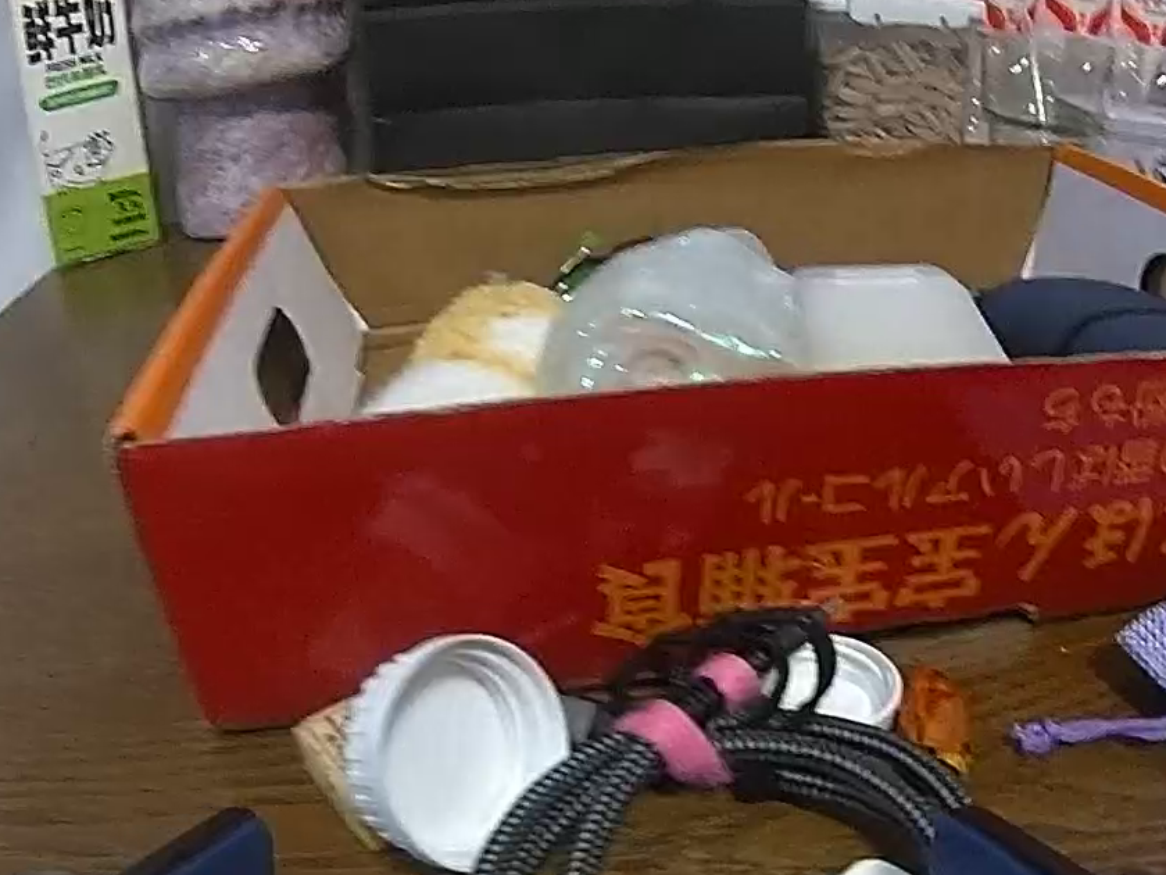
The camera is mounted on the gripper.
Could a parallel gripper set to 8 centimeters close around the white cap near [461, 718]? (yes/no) yes
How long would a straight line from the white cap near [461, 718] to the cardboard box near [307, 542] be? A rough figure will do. 4 centimeters
